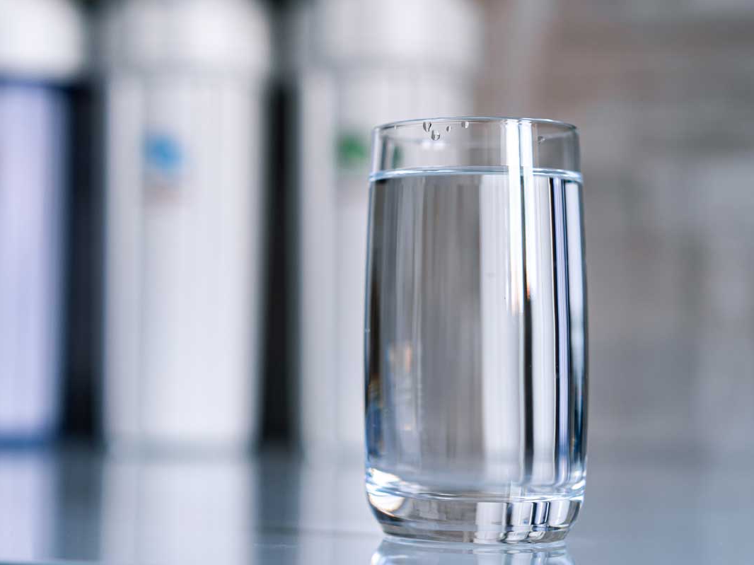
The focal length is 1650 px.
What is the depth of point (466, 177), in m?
0.486
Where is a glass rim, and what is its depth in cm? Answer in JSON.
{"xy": [478, 119], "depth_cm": 48.2}
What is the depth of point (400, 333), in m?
0.494
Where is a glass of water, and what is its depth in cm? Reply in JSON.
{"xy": [474, 331], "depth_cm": 48.3}
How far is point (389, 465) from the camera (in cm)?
48.9
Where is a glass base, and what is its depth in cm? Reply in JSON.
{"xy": [476, 519], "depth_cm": 47.1}
